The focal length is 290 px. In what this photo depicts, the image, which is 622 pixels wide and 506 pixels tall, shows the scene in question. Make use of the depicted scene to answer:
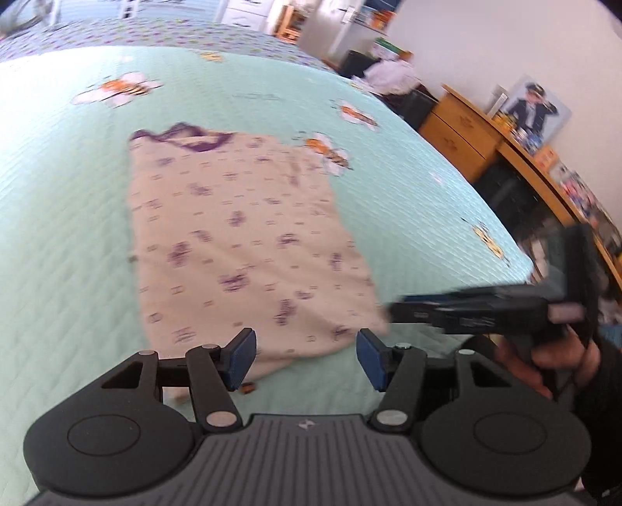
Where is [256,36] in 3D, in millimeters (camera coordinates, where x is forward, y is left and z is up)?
(1095, 248, 1130)

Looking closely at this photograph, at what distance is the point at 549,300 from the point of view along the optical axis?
0.149m

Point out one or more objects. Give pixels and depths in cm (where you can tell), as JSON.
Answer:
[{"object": "bed", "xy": [58, 195]}, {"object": "cream purple-print garment", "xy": [237, 241], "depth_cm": 23.2}]

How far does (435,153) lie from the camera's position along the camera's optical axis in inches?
29.77

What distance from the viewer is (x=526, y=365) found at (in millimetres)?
170

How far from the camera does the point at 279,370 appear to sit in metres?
0.197

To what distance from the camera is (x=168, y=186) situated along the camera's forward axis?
237 millimetres

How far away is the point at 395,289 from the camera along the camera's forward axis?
1.001ft

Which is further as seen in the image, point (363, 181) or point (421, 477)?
point (363, 181)

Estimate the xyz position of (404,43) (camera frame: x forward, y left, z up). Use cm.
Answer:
(180.0, -81.5, 185.0)

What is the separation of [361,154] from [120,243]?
45.2 cm

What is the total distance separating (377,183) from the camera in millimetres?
462

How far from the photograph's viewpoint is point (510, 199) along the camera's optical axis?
111.8cm

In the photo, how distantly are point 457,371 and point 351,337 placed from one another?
153mm

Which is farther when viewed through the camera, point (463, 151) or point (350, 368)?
point (463, 151)

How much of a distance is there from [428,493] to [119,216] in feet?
0.902

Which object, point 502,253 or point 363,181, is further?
point 502,253

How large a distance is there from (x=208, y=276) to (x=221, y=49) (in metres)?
0.934
